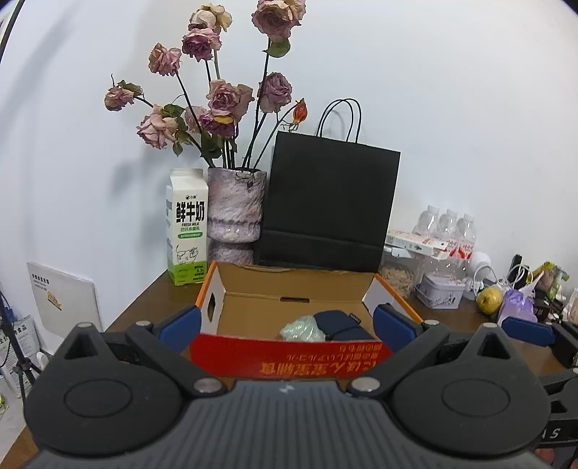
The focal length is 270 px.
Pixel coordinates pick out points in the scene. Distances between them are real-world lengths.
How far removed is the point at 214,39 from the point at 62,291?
0.96m

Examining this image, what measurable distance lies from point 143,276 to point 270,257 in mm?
421

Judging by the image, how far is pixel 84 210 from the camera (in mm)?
653

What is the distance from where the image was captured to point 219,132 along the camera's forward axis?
16.81 inches

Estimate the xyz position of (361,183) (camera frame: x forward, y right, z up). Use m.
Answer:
(0.508, 0.144, 0.112)

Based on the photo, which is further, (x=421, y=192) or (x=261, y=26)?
(x=421, y=192)

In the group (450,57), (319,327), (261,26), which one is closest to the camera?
(261,26)

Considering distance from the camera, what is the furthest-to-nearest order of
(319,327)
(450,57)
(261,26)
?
(450,57)
(319,327)
(261,26)

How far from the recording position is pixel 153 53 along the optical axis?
1.180 feet

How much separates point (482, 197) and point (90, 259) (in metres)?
1.20

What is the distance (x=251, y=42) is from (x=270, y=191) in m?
0.39

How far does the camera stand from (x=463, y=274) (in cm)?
62.3

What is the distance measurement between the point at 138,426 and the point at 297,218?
0.51 meters

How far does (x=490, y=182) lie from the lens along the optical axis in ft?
1.96

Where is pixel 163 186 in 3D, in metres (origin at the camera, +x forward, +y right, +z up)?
(0.633, -0.318, 0.140)

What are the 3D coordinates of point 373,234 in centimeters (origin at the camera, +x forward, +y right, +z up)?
(53.0, 17.5, 1.3)

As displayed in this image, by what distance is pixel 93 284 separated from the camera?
718 millimetres

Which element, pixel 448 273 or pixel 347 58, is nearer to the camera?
pixel 347 58

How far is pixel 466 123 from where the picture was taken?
557mm

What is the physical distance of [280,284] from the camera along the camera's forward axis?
1.700 ft

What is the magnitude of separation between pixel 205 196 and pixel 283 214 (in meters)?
0.16

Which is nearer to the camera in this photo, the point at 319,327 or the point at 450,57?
the point at 319,327

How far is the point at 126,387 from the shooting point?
5.0 centimetres
